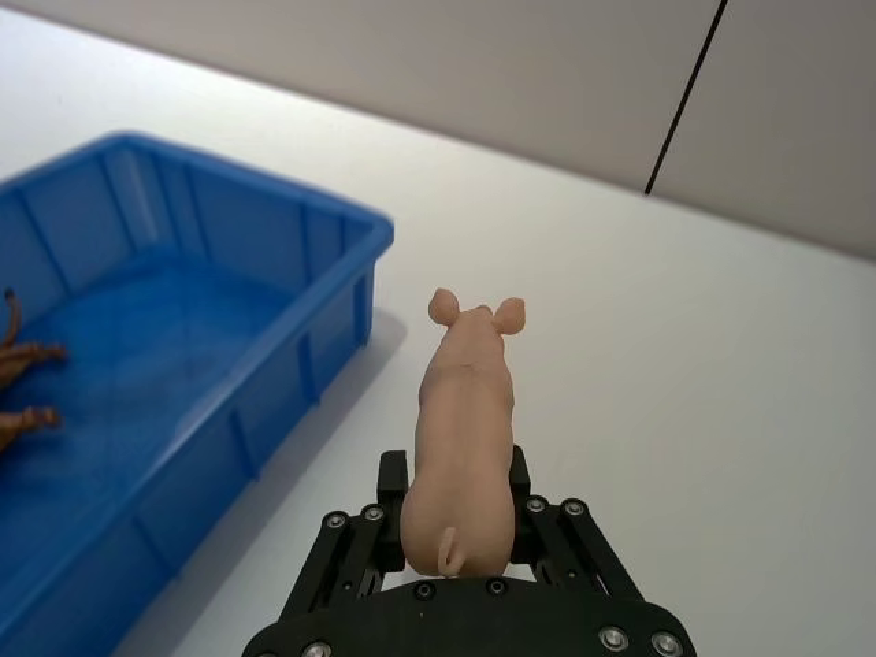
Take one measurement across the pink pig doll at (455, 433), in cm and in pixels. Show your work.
Real size ~ 2.8 cm
Edges: (415, 431), (513, 436)
Size in pixels = sqrt((513 - 415)**2 + (436 - 431)**2) = 98 px
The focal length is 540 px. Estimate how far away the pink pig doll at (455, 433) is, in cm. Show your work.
Distance = focal length * real size / size in pixels = 540 * 2.8 / 98 = 15.4 cm
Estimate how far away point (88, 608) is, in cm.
16.3
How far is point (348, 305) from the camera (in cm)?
26.7
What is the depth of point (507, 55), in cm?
44.9
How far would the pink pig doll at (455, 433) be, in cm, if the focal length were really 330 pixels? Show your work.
Distance = focal length * real size / size in pixels = 330 * 2.8 / 98 = 9.4 cm
